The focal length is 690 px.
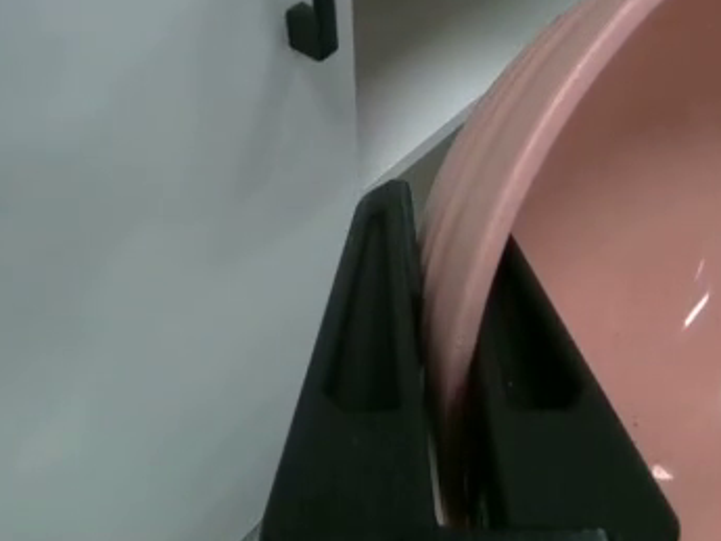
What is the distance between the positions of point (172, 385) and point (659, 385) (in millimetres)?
309

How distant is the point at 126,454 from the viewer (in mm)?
411

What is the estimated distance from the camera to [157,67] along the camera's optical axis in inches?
10.81

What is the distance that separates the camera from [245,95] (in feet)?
1.050

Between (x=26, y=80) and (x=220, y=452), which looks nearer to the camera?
(x=26, y=80)

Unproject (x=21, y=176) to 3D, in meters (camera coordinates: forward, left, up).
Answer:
(0.256, 0.127, 0.035)

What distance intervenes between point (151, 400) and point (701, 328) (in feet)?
1.043

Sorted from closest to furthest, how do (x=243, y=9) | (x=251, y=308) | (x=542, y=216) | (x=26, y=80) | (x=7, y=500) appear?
1. (x=542, y=216)
2. (x=26, y=80)
3. (x=243, y=9)
4. (x=7, y=500)
5. (x=251, y=308)

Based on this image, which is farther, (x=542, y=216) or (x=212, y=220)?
(x=212, y=220)

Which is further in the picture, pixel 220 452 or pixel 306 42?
pixel 220 452

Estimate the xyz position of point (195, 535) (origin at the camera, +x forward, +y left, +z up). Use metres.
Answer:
(0.546, 0.131, -0.209)

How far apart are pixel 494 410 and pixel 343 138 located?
13.29 inches

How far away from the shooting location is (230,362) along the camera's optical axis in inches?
17.41

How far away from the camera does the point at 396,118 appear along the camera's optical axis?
0.537 meters

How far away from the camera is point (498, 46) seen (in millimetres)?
588

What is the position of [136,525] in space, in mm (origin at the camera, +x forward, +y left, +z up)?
(467, 152, -172)

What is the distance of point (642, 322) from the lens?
0.160m

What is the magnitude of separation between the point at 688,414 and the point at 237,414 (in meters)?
0.373

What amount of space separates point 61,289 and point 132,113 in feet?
0.280

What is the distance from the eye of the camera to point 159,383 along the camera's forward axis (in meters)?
0.397

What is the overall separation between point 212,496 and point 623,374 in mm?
436

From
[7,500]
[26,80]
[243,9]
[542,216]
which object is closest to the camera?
[542,216]

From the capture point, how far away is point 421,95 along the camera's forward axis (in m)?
0.553
